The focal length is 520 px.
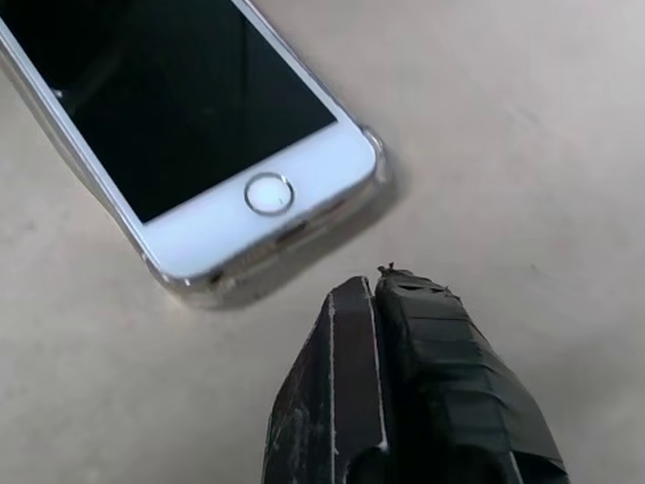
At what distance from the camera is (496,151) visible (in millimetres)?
143

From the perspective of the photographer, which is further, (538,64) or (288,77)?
(538,64)

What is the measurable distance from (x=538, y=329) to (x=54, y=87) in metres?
0.128

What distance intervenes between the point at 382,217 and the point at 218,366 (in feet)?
0.176

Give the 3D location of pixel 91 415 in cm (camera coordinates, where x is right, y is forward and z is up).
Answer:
(-4.7, 10.5, -3.6)

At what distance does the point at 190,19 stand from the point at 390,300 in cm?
9.8

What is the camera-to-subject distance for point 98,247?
0.390ft

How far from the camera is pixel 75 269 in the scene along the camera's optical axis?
11.6cm

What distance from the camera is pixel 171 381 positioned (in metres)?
0.110

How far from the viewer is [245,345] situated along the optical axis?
115 millimetres

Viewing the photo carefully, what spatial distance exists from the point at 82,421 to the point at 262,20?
113mm

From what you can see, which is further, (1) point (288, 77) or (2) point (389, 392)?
(1) point (288, 77)

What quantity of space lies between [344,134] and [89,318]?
0.071 m

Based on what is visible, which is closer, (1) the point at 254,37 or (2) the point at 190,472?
(2) the point at 190,472

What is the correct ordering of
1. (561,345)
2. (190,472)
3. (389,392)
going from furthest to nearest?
(561,345) → (190,472) → (389,392)

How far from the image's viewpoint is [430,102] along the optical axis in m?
0.146

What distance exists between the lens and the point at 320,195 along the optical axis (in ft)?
0.389

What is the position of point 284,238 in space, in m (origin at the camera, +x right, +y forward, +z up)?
(-0.009, 0.118, 0.001)

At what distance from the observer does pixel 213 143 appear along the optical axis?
4.78 inches

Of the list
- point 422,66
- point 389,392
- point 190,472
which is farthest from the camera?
point 422,66

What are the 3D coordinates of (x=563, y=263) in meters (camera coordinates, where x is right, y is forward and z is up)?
(0.062, 0.133, -0.006)

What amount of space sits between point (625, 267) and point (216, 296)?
0.104m

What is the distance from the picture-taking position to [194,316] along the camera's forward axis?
11.6cm
